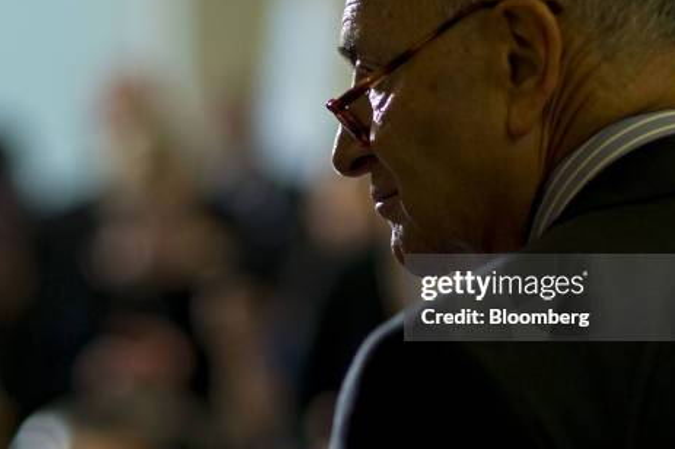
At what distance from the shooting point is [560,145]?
10.1 ft

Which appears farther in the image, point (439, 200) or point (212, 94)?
point (212, 94)

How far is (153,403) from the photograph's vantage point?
7710 mm

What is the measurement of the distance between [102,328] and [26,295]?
26.3 inches

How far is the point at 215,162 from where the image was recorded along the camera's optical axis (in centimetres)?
1173

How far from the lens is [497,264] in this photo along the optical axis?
9.07ft

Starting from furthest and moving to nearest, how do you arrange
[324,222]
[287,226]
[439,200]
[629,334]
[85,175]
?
[85,175], [287,226], [324,222], [439,200], [629,334]

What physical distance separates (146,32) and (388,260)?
9.07 metres

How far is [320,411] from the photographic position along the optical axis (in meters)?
7.73

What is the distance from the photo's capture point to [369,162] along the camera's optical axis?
341 centimetres

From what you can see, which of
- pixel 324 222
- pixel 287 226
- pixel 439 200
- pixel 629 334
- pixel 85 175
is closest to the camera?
pixel 629 334

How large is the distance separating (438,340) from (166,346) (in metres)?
6.14

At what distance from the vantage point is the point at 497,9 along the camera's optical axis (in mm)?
3020

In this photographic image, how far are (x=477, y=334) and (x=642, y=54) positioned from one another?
547mm

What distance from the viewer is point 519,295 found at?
2.72 m

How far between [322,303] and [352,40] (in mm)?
4532

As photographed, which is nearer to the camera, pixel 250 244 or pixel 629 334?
pixel 629 334

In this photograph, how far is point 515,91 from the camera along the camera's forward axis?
10.1ft

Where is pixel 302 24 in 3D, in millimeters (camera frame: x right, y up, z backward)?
(-162, 930, -13401)

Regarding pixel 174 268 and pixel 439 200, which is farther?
pixel 174 268

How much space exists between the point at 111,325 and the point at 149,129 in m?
1.40

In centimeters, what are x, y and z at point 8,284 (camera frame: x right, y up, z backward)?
(-112, -21, -982)

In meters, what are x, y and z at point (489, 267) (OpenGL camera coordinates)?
(0.15, -0.04, -2.79)
